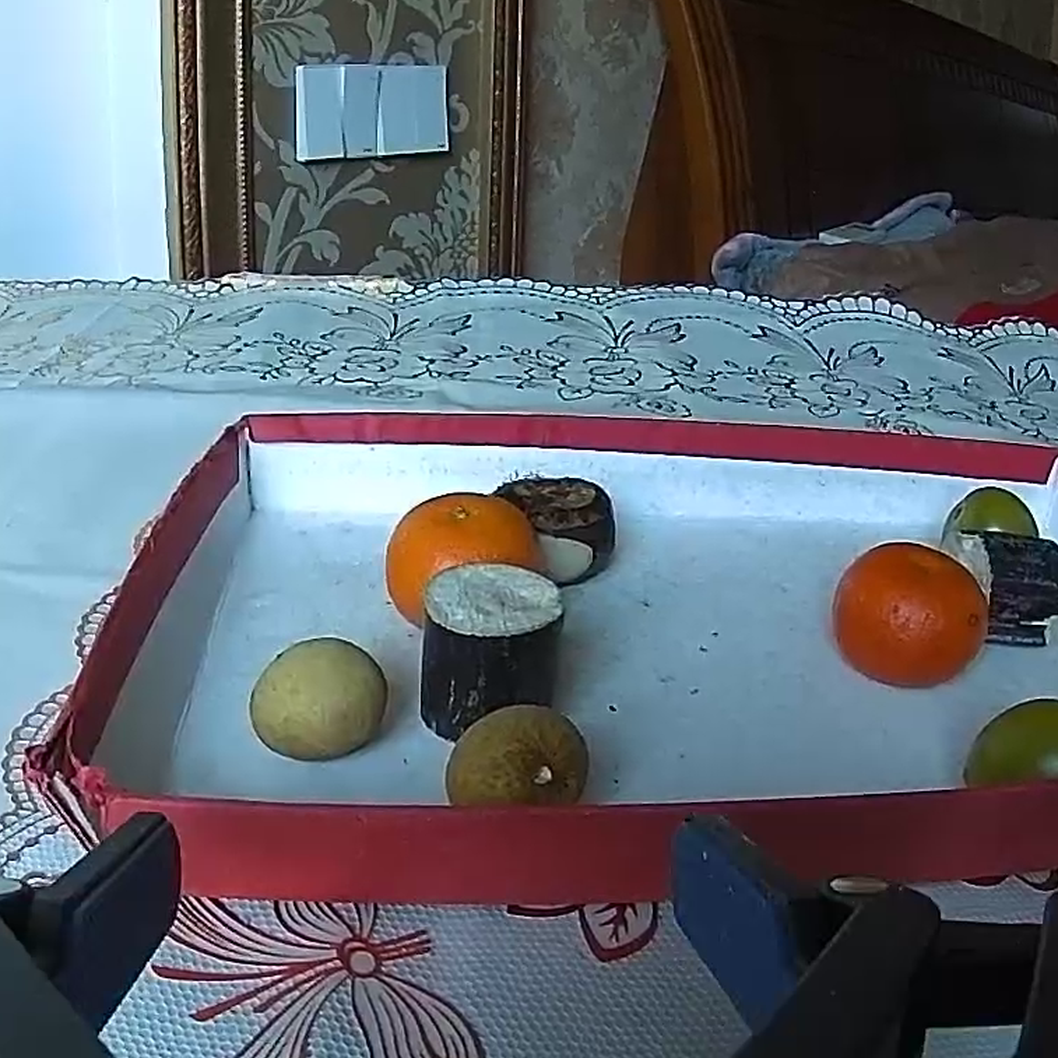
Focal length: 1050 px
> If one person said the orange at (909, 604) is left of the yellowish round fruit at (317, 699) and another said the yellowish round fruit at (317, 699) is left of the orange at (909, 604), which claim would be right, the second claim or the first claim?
The second claim.
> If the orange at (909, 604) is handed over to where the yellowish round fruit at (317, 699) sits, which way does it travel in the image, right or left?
Left.
